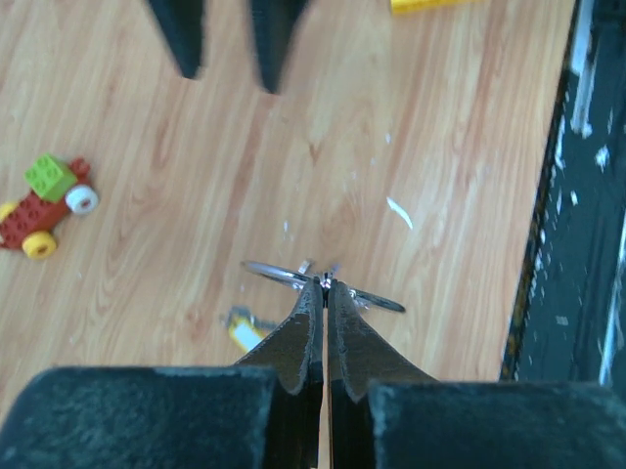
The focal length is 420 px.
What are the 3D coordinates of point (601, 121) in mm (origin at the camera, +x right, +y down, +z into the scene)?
(252, -99, 357)

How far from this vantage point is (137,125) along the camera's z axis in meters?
0.450

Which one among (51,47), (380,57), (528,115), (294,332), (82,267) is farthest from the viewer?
(51,47)

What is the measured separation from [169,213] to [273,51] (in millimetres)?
297

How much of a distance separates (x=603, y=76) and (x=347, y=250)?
10.83 inches

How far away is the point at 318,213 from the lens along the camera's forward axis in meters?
0.395

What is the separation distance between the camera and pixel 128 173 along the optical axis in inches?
17.44

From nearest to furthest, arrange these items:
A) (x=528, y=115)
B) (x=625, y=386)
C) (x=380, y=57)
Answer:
(x=625, y=386) < (x=528, y=115) < (x=380, y=57)

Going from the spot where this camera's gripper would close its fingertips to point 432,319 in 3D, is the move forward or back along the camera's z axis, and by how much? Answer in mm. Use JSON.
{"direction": "forward", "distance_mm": 210}

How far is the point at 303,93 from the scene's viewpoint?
41.8 cm

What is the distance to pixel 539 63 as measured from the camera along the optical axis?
376 mm

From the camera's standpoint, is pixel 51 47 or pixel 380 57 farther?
pixel 51 47

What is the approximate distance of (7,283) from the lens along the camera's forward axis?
45.0 cm

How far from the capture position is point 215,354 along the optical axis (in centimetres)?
39.3

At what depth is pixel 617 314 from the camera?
0.326m

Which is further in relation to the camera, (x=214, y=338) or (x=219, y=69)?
(x=219, y=69)

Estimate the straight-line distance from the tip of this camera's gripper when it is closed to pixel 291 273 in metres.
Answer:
0.240

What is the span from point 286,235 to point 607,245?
27.7cm

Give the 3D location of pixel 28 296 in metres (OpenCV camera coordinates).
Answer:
(-0.292, 0.064, 0.442)

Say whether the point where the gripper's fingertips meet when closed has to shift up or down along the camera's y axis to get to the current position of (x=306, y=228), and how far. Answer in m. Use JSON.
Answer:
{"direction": "up", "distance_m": 0.025}

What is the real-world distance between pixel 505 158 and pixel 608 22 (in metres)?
0.158

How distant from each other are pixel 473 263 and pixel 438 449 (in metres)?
0.354

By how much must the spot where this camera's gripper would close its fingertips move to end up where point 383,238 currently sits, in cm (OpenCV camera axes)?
(5.9, -1.5, 23.0)

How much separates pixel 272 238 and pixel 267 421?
37.0 centimetres

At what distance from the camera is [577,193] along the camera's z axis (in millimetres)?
352

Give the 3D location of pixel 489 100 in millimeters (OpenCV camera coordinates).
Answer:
(161, -123, 380)

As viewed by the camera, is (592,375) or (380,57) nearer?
(592,375)
